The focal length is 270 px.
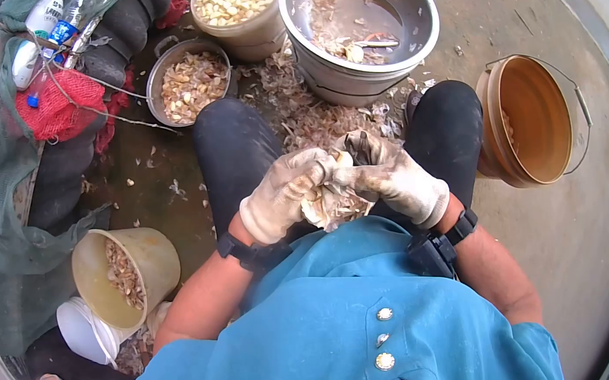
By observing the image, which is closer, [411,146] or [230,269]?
[230,269]

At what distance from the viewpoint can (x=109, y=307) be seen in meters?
0.666

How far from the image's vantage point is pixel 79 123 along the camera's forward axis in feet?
1.204

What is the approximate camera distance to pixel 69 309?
0.572 m

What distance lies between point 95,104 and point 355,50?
1.695 ft

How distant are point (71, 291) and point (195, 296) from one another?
699 mm

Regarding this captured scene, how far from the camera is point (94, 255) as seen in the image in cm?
67.3

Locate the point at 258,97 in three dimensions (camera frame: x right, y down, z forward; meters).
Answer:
(-0.141, -0.297, 0.816)

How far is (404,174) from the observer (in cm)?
27.0

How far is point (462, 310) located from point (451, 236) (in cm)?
9.7

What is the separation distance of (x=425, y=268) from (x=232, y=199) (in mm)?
282

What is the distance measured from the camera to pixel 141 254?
2.093 ft

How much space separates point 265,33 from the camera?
0.641 metres

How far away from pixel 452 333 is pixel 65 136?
2.192ft

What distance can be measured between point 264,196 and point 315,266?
0.114 metres

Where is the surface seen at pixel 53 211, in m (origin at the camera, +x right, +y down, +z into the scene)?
(-0.665, 0.056, 0.479)

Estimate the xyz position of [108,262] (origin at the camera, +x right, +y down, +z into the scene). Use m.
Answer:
(-0.672, 0.255, 0.722)

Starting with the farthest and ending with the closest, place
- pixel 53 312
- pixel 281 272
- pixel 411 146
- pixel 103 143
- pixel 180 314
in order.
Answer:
pixel 103 143 → pixel 53 312 → pixel 411 146 → pixel 281 272 → pixel 180 314

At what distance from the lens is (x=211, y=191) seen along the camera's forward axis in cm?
40.7

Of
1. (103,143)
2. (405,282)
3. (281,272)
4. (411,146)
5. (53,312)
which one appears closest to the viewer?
(405,282)

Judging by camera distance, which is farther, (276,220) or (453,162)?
(453,162)

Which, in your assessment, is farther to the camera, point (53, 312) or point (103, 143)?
point (103, 143)

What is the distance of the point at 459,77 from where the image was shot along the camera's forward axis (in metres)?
0.785
